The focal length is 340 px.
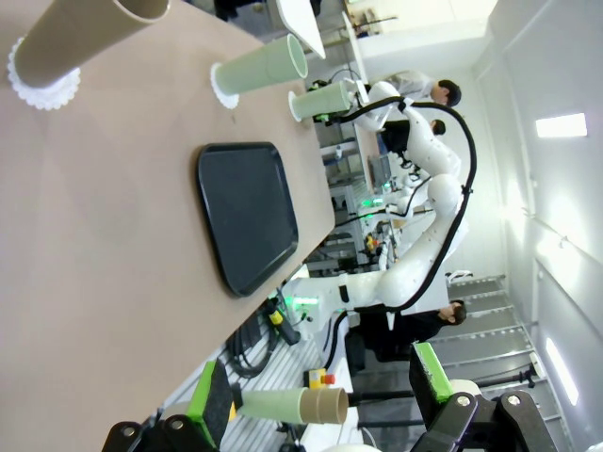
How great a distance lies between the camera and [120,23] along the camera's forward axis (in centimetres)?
20.0

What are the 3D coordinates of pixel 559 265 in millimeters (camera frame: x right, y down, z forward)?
(2655, 343, 2797)

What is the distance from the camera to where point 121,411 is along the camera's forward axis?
0.301m

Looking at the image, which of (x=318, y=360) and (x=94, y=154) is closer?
(x=94, y=154)

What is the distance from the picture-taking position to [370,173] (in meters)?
2.369

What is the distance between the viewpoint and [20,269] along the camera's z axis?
23.1 cm

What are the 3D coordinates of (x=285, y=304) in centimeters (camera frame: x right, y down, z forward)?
(-4.4, 21.6, 100.1)

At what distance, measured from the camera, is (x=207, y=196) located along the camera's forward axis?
53.0 centimetres

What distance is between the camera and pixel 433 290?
7.851 feet

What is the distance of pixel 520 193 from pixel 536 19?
2165mm

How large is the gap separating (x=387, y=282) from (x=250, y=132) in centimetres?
59.0

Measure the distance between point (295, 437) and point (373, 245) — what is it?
1851mm

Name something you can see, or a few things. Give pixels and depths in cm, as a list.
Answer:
- tan cup (86, 33): 20.2 cm

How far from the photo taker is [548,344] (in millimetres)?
3008

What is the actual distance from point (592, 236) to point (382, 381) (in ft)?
9.458

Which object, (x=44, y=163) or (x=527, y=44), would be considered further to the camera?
(x=527, y=44)

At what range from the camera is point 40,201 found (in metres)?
0.261
